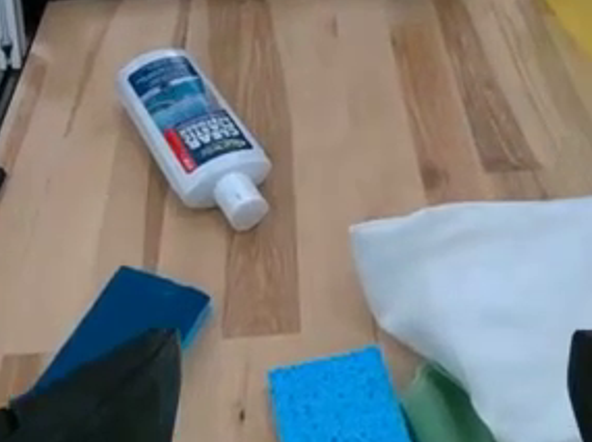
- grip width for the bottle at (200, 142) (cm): 6.3
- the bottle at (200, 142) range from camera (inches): 18.0
